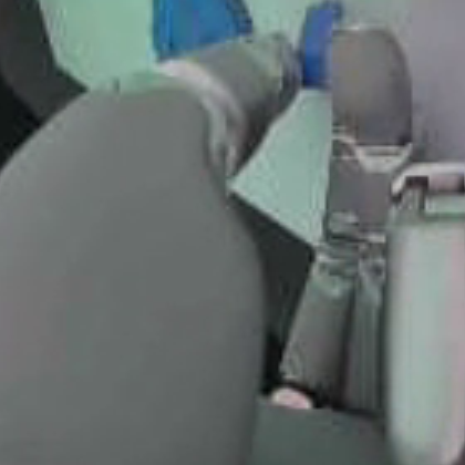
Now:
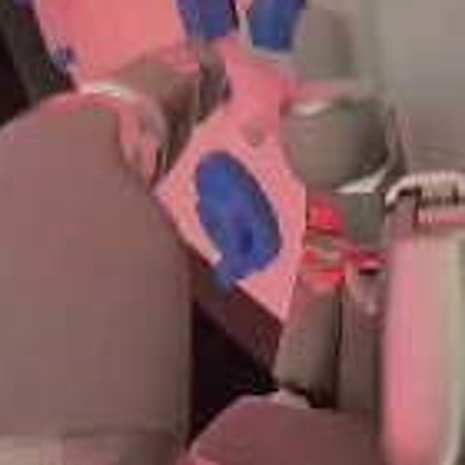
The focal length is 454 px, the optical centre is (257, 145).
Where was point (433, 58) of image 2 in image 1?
out of view
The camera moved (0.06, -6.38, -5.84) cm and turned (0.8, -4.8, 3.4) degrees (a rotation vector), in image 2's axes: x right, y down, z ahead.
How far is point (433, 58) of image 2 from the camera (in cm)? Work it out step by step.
In image 1: out of view, so can't triangulate
Estimated depth ≈ 12.6 cm
